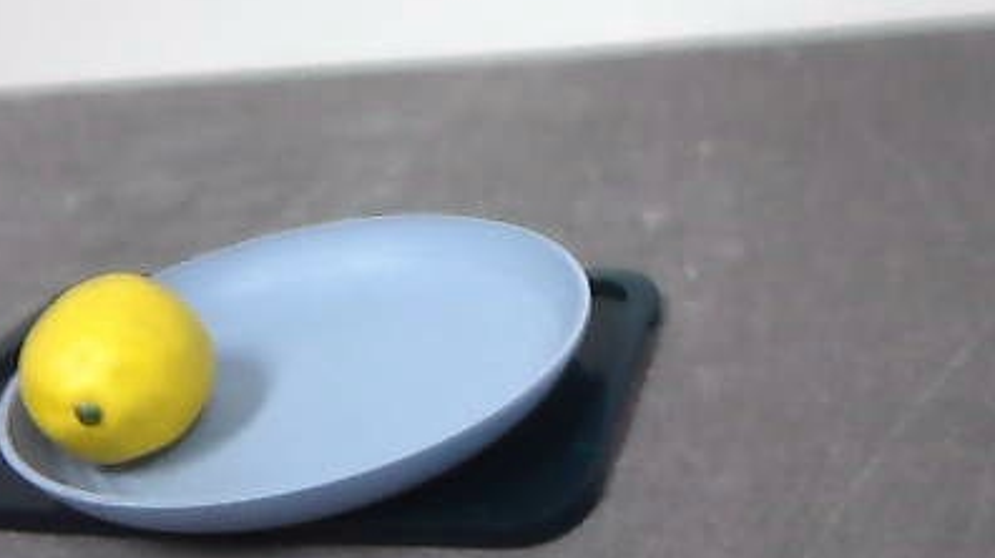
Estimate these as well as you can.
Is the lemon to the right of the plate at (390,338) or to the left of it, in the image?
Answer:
left
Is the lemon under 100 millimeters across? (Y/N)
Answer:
Y
